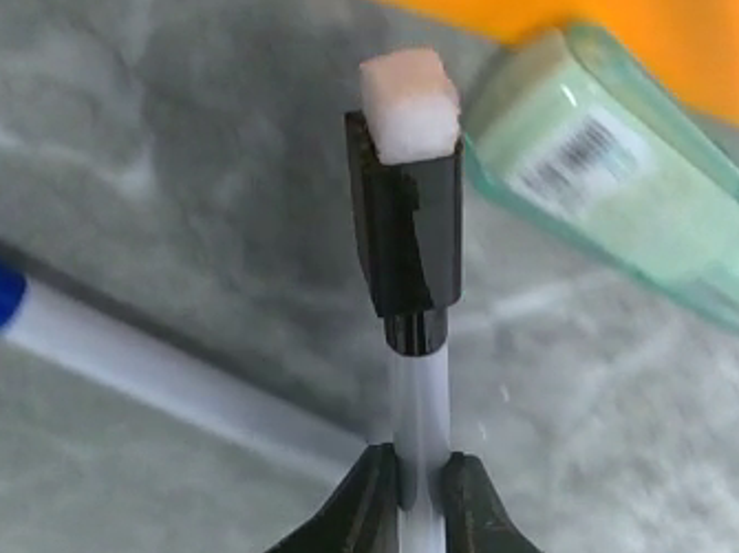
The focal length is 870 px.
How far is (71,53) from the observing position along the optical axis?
4.32 inches

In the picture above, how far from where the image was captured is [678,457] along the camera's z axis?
19.4 centimetres

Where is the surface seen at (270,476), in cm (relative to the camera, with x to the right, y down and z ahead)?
(-1.9, 3.9, 16.6)

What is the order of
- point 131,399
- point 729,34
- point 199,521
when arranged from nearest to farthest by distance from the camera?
point 729,34, point 131,399, point 199,521

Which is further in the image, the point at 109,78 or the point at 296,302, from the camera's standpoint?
the point at 296,302

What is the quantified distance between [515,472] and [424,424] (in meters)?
0.07

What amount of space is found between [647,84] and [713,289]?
0.04 meters

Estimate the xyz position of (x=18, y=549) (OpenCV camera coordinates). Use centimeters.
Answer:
(-6.5, 5.1, 16.3)

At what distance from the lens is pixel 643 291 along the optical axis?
6.16 inches

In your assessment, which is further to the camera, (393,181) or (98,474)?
(98,474)

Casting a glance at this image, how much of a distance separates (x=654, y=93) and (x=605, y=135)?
1.2 centimetres

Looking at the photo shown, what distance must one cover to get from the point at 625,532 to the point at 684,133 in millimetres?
124

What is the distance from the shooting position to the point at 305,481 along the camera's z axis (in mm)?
169

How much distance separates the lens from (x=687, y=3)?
12.0 cm

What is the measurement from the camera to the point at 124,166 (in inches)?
4.73

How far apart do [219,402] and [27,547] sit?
0.05 m

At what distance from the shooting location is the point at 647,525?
0.692 feet

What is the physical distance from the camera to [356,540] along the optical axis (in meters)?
0.10

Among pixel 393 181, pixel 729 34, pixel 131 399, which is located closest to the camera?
pixel 393 181

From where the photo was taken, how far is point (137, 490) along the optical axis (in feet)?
0.52

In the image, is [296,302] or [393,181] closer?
[393,181]

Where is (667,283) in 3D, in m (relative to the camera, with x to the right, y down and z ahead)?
(0.051, 0.001, 0.143)
